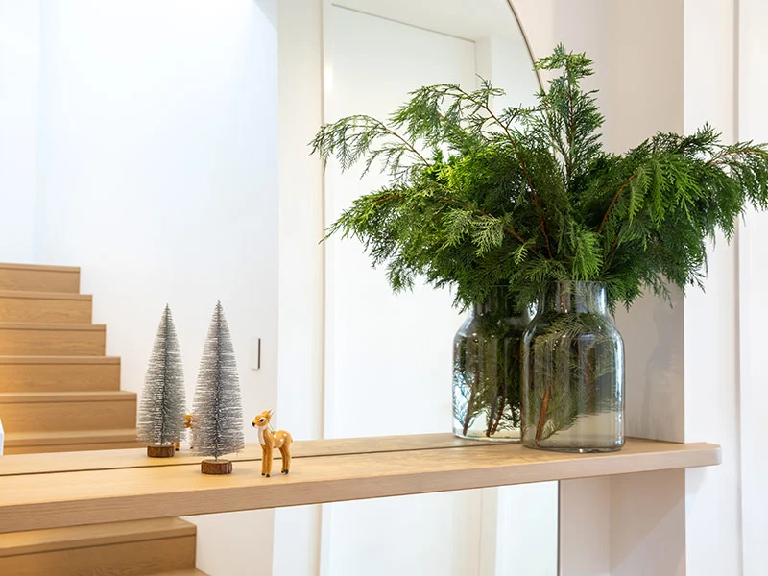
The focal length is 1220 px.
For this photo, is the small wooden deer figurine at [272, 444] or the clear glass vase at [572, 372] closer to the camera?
The small wooden deer figurine
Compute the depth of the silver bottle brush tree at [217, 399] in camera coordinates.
172.1 cm
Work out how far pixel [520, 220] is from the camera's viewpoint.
201.2 cm
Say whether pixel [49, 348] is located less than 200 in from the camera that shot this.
Yes
